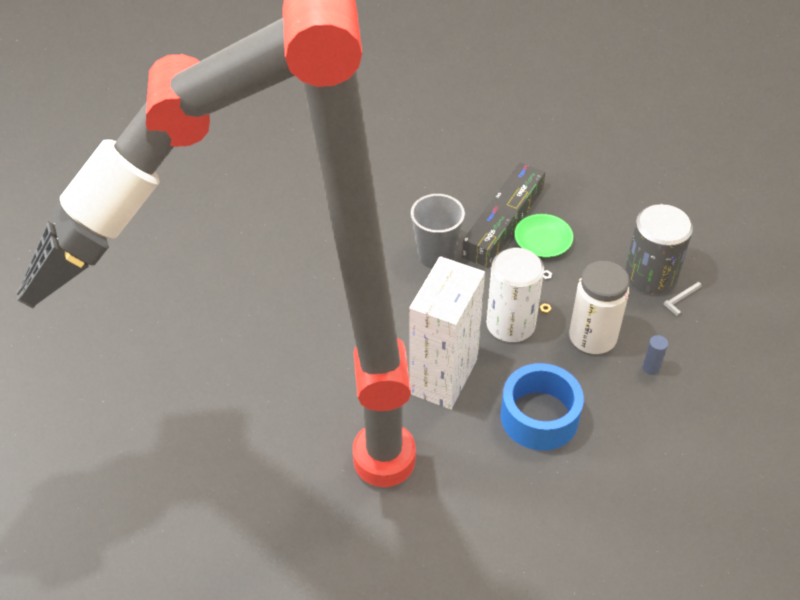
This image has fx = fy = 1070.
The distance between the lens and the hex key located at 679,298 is 4.8 feet.
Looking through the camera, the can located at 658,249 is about 4.6 feet away.
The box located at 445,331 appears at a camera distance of 4.1 feet.
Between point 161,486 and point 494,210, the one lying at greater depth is point 494,210.
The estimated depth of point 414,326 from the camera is 4.1 feet.
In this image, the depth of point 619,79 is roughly 5.8 feet.
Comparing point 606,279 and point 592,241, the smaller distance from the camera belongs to point 606,279.
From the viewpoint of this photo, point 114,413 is 4.5 feet away.
